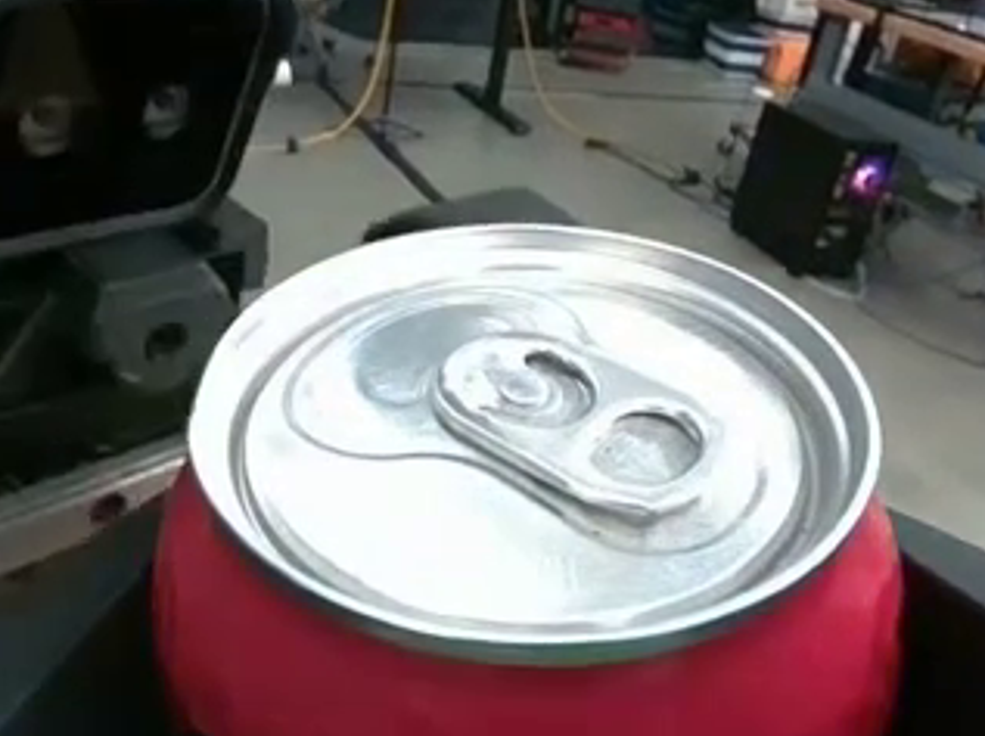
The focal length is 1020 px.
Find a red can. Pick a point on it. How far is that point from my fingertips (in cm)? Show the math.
Where the fingertips would meet: at (533, 544), depth ≈ 10.9 cm
Red can: at (532, 566), depth ≈ 7.0 cm
Forward = object depth - fingertip depth = 7.0 - 10.9 = -3.9 cm
Right of the fingertips ≈ -0.4 cm
Down from the fingertips ≈ -0.5 cm
Distance = √(forward² + right² + down²) = √((-3.9)² + (-0.4)² + (-0.5)²) = 4.0 cm
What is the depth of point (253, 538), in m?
0.070
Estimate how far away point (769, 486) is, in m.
0.076
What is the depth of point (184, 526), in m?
0.080
